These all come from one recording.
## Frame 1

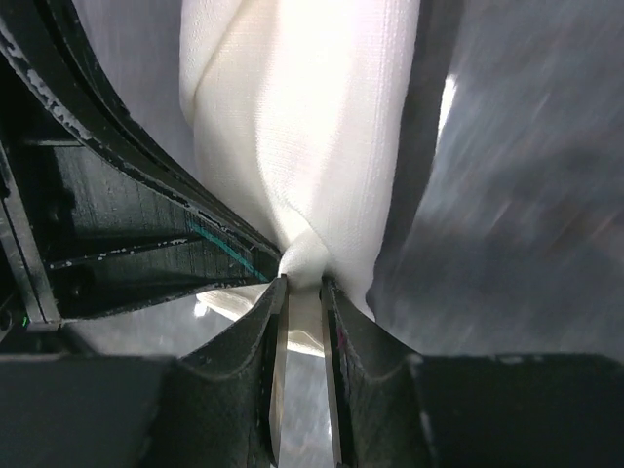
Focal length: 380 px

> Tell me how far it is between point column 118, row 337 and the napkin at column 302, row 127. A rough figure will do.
11 inches.
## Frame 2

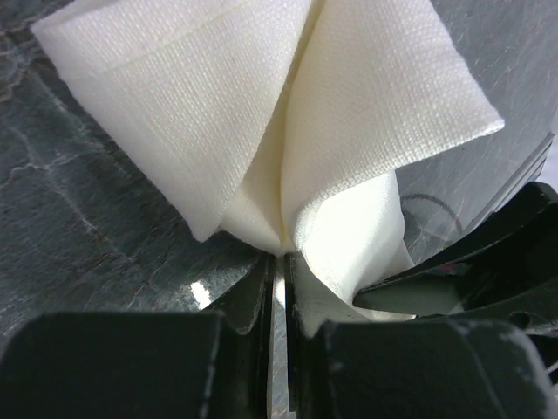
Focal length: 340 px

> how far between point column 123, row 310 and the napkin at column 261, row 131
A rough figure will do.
3 inches.
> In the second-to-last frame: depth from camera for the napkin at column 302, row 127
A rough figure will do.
5 inches.
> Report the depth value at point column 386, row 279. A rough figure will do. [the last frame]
8 inches.
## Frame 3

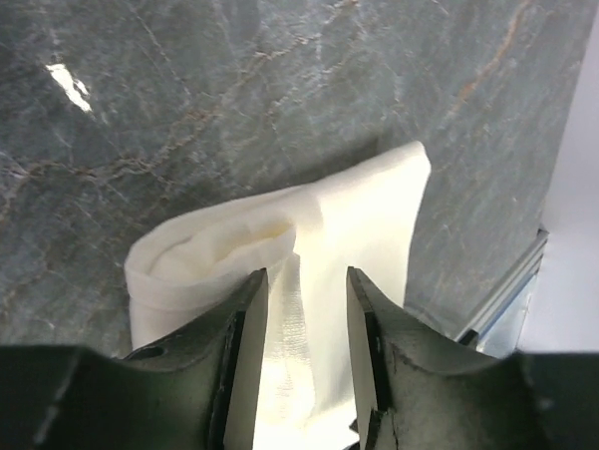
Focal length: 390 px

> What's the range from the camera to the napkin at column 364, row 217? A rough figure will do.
8 inches.
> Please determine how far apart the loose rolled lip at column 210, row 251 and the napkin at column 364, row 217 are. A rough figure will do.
3 inches.
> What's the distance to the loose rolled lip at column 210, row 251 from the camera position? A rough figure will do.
5 inches.
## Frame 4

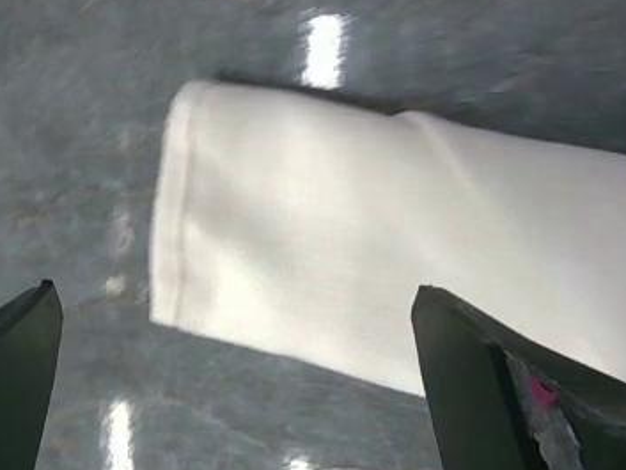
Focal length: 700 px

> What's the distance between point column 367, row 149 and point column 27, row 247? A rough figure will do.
7 inches.
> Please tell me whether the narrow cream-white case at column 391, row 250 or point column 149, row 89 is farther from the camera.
Point column 149, row 89.
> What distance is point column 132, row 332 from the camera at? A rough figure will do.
12 inches.
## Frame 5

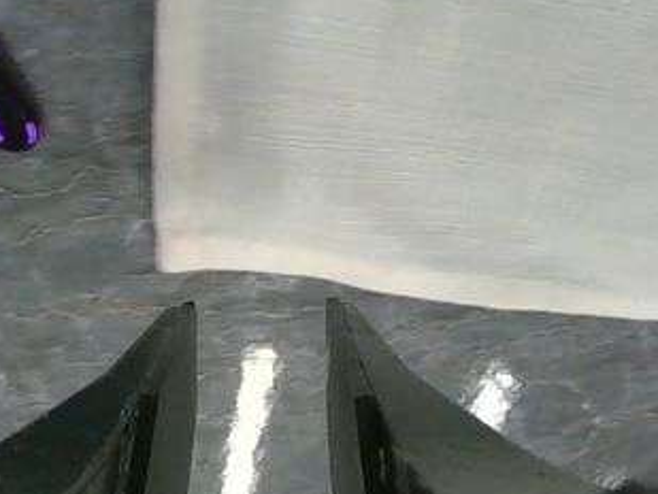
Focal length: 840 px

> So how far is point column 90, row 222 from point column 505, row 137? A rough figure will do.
4 inches.
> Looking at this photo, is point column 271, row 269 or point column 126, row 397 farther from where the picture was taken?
Point column 271, row 269.
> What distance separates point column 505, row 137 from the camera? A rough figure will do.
7 inches.
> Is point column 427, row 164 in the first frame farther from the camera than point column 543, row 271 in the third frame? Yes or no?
No.
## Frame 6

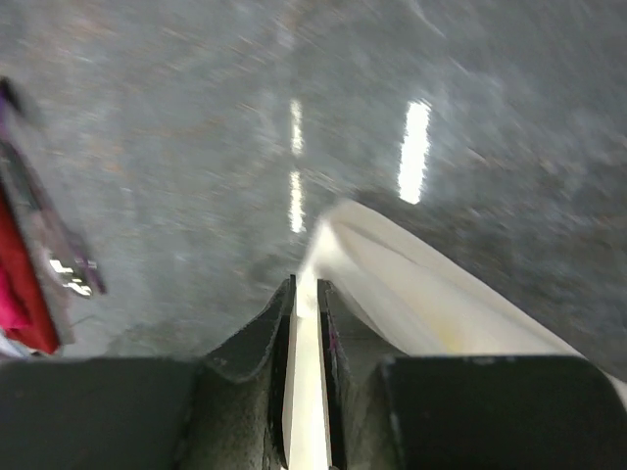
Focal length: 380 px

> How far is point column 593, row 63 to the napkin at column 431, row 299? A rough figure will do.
4 inches.
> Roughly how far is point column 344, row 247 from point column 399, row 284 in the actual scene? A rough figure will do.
1 inch.
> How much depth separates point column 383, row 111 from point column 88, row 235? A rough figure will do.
7 inches.
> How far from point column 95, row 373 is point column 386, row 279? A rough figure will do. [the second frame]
8 inches.
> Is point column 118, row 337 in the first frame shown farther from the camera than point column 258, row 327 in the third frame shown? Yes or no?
Yes.
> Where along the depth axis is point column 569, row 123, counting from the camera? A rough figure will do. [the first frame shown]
4 inches.
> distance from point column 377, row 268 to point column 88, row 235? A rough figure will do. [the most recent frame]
11 inches.
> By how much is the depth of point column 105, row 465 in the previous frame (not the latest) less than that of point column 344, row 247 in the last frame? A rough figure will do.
3 inches.
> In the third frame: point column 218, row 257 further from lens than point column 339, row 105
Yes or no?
No.
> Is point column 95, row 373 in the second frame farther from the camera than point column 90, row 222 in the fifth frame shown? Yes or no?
No.
